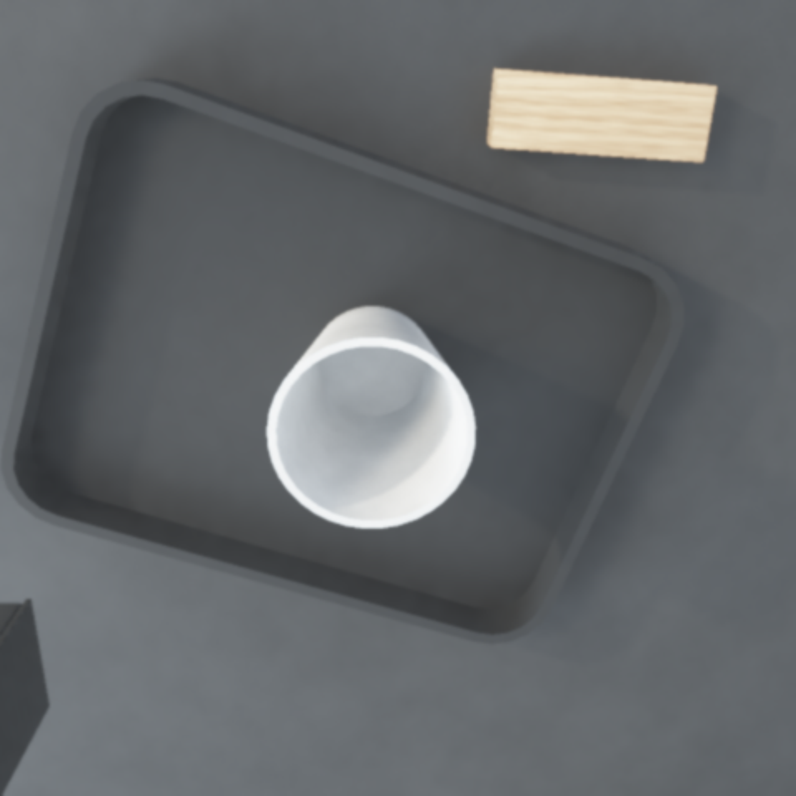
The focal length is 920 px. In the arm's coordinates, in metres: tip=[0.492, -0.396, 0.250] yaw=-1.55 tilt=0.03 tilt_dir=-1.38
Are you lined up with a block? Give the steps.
Block: at (599, 115)
Going straight down, the gripper lands at: (395, 196)
Offset right in the picture ≈ 0.089 m
Offset up in the picture ≈ 0.037 m
Picture right, in the arm's axes = (cos(yaw), sin(yaw)) = (cos(-1.55), sin(-1.55)) = (0.021, -1.000)
Picture up, in the arm's axes = (-sin(yaw), cos(yaw)) = (1.000, 0.021)
Move = offset right * picture right + offset up * picture up = 0.089 * (0.021, -1.000) + 0.037 * (1.000, 0.021) = (0.039, -0.088) m
Goal = tip + move = (0.492, -0.396) + (0.039, -0.088) = (0.531, -0.484) m
Length of the move = sqrt(0.039^2 + (-0.088)^2) = 0.096 m
Lined up (within 0.02 m)? 0.096 >= 0.02, so no
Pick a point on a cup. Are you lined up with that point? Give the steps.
Cup: at (372, 423)
Going straight down, the gripper lands at: (395, 196)
Offset right in the picture ≈ -0.011 m
Offset up in the picture ≈ -0.108 m
Picture right, in the arm's axes = (cos(yaw), sin(yaw)) = (cos(-1.55), sin(-1.55)) = (0.021, -1.000)
Picture up, in the arm's axes = (-sin(yaw), cos(yaw)) = (1.000, 0.021)
Move = offset right * picture right + offset up * picture up = -0.011 * (0.021, -1.000) + (-0.108) * (1.000, 0.021) = (-0.108, 0.009) m
Goal = tip + move = (0.492, -0.396) + (-0.108, 0.009) = (0.384, -0.387) m
Length of the move = sqrt((-0.108)^2 + 0.009^2) = 0.108 m
Lined up (within 0.02 m)? 0.108 >= 0.02, so no
